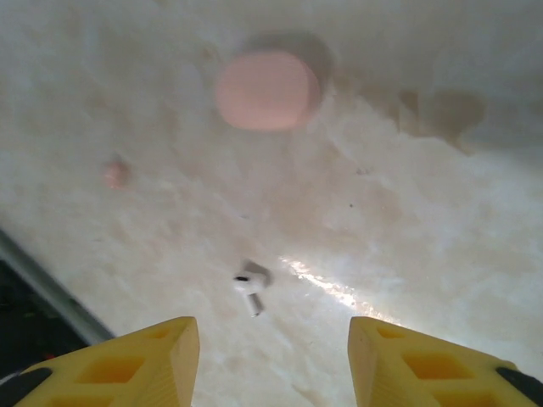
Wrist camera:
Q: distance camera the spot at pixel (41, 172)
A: The spot at pixel (41, 172) is at a depth of 32.8 centimeters.
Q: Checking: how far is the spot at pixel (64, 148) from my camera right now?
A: Looking through the camera, the spot at pixel (64, 148) is about 30.5 centimeters away.
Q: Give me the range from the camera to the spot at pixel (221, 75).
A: The distance between the lens and the spot at pixel (221, 75) is 19.0 centimeters.
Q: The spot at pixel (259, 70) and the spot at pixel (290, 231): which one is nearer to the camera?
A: When the spot at pixel (259, 70) and the spot at pixel (290, 231) are compared by distance to the camera, the closer is the spot at pixel (259, 70).
